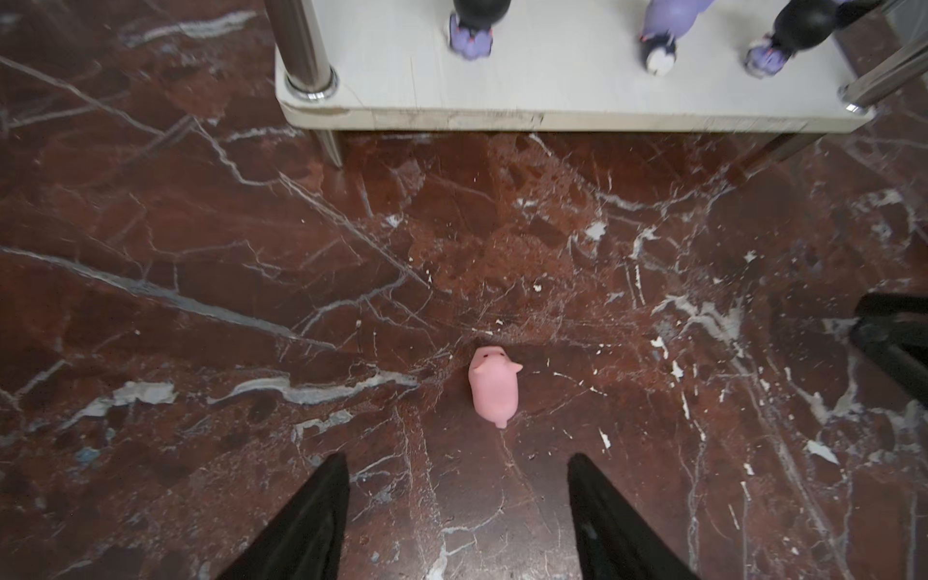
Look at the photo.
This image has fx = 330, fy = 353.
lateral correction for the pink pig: right 19 mm
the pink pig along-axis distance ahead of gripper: 98 mm
